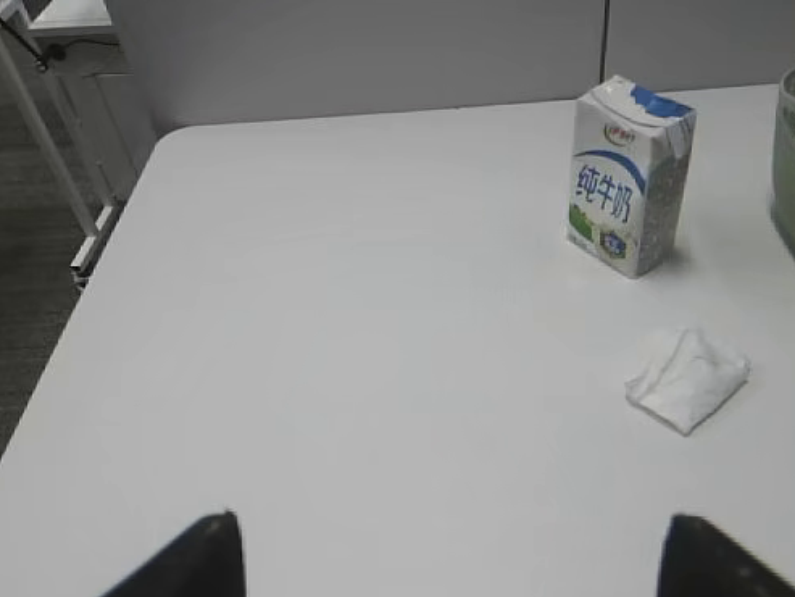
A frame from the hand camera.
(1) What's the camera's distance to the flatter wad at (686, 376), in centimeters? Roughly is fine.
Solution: I'd say 43 cm.
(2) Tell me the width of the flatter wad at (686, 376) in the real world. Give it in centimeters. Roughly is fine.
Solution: I'd put it at 5 cm.
